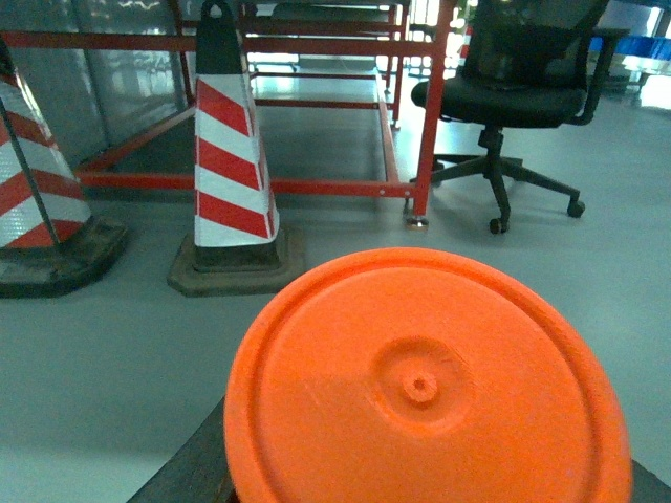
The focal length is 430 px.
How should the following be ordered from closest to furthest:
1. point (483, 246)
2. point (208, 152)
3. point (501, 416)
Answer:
point (501, 416) → point (208, 152) → point (483, 246)

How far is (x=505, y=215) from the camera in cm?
138.8

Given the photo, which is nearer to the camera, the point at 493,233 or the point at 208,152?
the point at 208,152

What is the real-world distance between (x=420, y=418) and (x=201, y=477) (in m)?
0.04

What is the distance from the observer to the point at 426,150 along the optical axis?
1.31 m

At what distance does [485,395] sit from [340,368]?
2.2 cm

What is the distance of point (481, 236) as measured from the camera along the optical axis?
4.610ft

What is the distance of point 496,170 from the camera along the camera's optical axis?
1.53m

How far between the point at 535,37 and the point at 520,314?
68.49 inches

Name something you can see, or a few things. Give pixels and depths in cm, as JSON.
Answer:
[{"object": "striped cone", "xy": [233, 157], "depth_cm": 102.2}, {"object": "capacitor", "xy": [425, 389], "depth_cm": 6.5}]

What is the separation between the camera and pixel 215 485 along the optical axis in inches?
2.60

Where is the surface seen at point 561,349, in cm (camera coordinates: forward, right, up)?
(6.5, 3.3, -1.4)

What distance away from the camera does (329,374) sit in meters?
0.07

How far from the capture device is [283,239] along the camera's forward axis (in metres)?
1.27

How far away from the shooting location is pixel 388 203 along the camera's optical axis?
161.8 centimetres

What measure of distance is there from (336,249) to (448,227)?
1.352ft

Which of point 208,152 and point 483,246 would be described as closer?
point 208,152

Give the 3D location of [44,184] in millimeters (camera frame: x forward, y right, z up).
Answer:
(1047, -746, 190)
